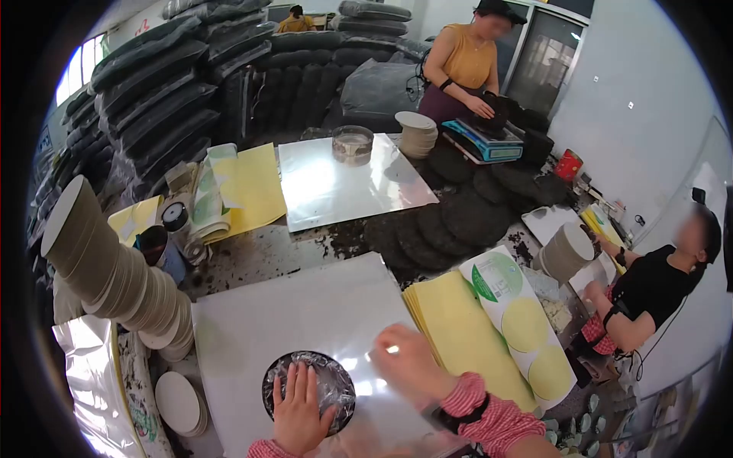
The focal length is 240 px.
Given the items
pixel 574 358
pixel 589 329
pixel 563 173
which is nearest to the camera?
pixel 589 329

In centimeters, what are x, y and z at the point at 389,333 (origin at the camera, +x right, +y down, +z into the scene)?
(0.9, 15.6, 36.7)

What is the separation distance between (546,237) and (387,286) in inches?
28.05

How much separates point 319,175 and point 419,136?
429 millimetres

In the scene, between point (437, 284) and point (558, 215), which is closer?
point (437, 284)

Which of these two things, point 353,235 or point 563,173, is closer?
point 353,235

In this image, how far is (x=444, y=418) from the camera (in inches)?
12.69

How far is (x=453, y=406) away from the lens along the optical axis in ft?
0.981

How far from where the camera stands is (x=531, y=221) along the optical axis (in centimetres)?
86.9

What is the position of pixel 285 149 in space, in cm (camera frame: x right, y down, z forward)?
(-40.7, -36.7, 86.1)

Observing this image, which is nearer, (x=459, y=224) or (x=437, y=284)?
(x=437, y=284)

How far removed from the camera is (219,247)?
0.566 meters

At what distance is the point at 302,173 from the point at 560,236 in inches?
35.09

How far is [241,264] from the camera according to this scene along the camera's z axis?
551 mm

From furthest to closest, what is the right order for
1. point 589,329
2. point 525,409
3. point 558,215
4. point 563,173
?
point 563,173 > point 558,215 > point 589,329 > point 525,409

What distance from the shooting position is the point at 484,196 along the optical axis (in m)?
0.776

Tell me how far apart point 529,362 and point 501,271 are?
27.1 centimetres

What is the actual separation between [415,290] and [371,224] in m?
0.239

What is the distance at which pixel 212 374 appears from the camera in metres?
0.339

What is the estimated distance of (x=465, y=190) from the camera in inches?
31.85

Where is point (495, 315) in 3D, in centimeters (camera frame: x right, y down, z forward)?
(28.9, 19.9, 53.8)

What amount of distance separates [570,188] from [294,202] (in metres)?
1.662

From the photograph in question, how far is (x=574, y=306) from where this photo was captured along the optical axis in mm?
617
